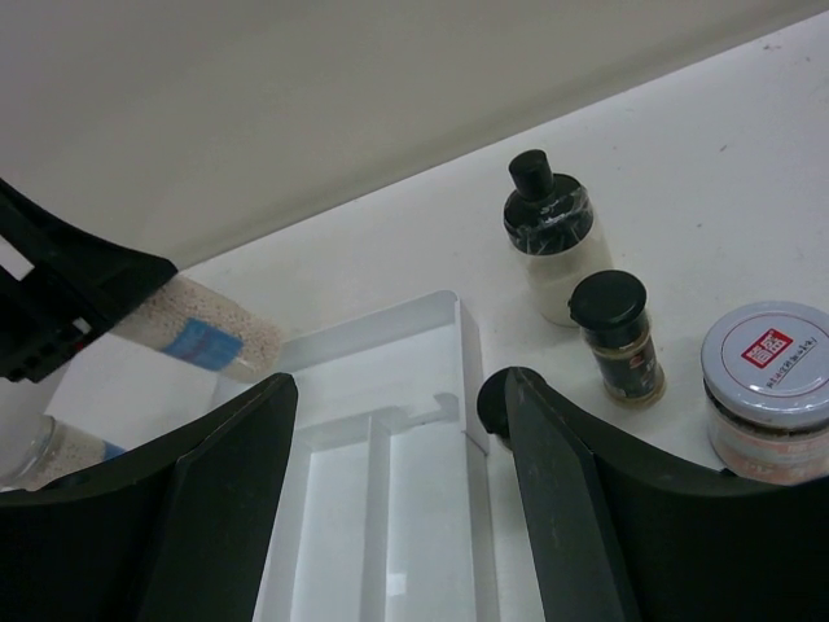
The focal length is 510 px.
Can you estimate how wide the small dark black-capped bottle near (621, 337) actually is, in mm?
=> I'd estimate 35 millimetres.
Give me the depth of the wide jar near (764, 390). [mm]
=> About 224 millimetres.
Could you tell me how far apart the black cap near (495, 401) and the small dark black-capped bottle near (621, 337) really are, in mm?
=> roughly 78 millimetres
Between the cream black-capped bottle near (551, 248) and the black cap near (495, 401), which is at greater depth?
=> The cream black-capped bottle is further away.
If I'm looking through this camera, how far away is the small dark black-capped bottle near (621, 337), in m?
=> 0.279 metres.
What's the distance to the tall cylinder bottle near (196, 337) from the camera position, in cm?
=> Roughly 37.0 centimetres from the viewpoint.
